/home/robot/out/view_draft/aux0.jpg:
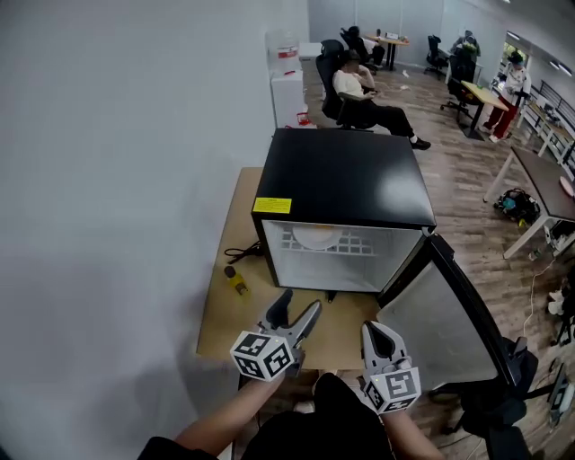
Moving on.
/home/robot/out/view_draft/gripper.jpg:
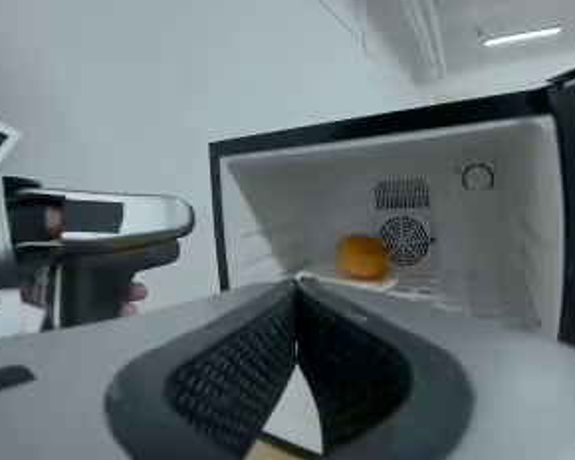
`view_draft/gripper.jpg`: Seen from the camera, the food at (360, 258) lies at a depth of 42.3 centimetres.
